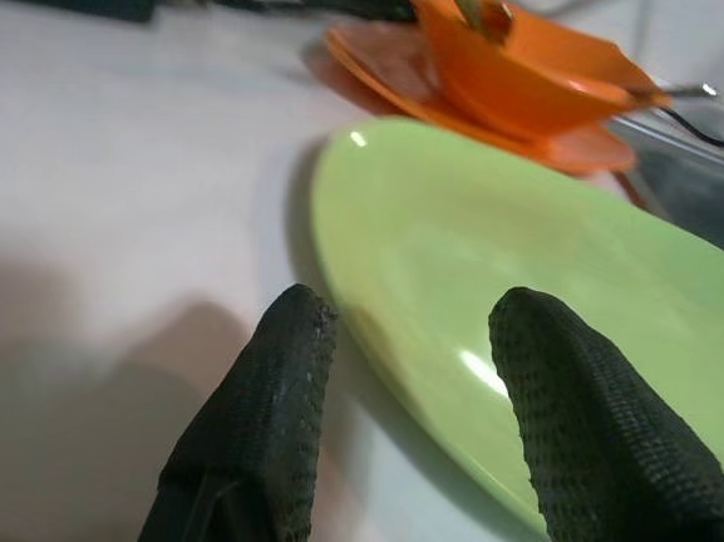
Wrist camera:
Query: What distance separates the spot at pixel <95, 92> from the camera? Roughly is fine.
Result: It's 23 centimeters away.
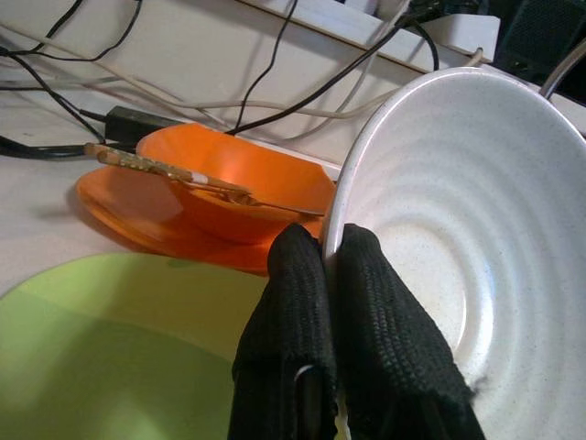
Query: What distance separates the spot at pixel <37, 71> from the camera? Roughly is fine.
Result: It's 47 centimeters away.
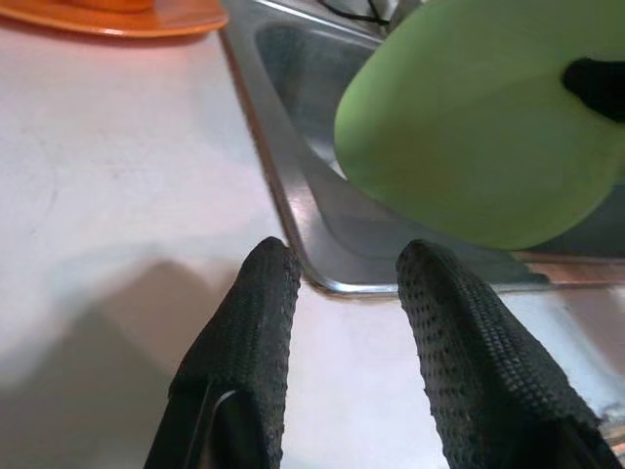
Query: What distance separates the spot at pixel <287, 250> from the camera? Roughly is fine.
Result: It's 10 centimeters away.
